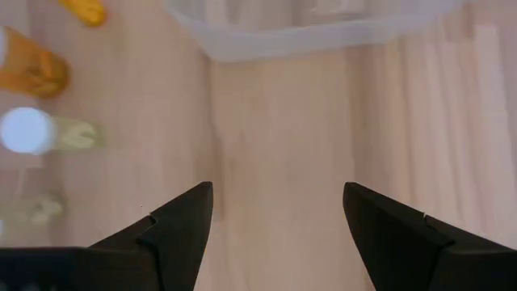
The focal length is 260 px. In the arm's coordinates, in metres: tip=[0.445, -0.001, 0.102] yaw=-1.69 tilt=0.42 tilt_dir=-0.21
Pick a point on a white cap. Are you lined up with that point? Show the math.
White cap: at (27, 126)
Going straight down, the gripper lands at: (265, 176)
Error right in the picture ≈ -0.139 m
Error up in the picture ≈ 0.032 m
Picture right, in the arm's axes = (cos(yaw), sin(yaw)) = (cos(-1.69), sin(-1.69)) = (-0.119, -0.993)
Picture up, in the arm's axes = (-sin(yaw), cos(yaw)) = (0.993, -0.119)
Move = error right · picture right + error up · picture up = -0.139 · (-0.119, -0.993) + 0.032 · (0.993, -0.119) = (0.048, 0.134) m
Goal = tip + move = (0.445, -0.001) + (0.048, 0.134) = (0.493, 0.133) m
Distance to move = √(0.048² + 0.134²) = 0.142 m
Lined up (within 0.02 m)? 0.142 ≥ 0.02, so no
